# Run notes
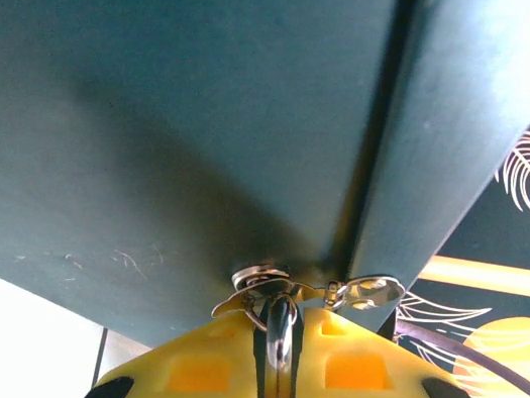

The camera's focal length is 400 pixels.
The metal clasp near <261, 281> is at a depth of 83 mm.
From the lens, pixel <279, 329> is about 76 mm away.
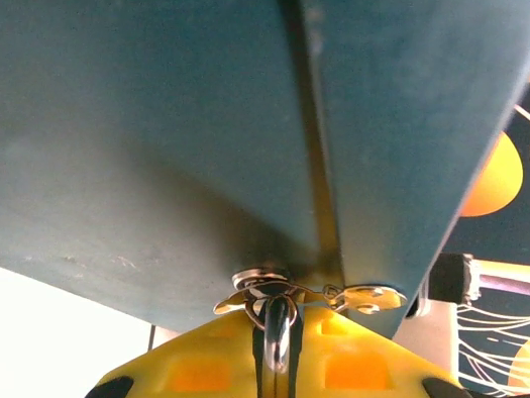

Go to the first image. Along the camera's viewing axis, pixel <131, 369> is 67 mm out.
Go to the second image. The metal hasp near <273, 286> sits 85 mm from the camera.
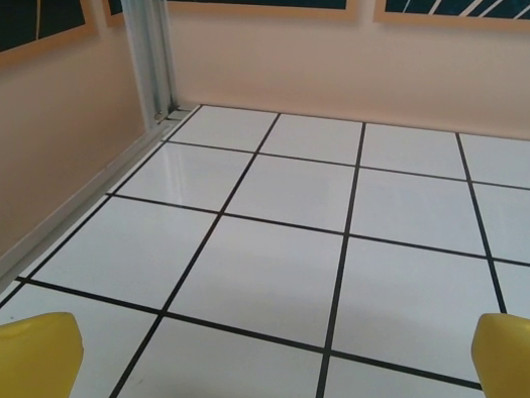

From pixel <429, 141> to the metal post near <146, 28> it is 352 mm.
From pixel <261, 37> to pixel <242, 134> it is 132 mm.
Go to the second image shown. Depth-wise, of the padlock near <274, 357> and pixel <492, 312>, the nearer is the padlock near <274, 357>.
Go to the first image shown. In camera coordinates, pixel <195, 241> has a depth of 77 mm.
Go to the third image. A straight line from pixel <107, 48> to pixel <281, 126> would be 211 mm long.
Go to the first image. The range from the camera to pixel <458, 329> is 651 mm.
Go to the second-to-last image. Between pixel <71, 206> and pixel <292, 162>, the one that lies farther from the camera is pixel <71, 206>.
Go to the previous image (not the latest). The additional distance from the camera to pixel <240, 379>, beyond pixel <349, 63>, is 27 mm.
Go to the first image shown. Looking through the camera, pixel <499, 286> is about 651 mm away.
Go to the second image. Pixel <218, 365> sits 71 mm from the camera.
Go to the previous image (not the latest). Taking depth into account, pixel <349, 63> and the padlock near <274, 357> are 55 mm apart.
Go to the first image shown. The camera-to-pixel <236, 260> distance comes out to 81 mm.
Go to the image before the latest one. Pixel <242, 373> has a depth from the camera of 66 mm.
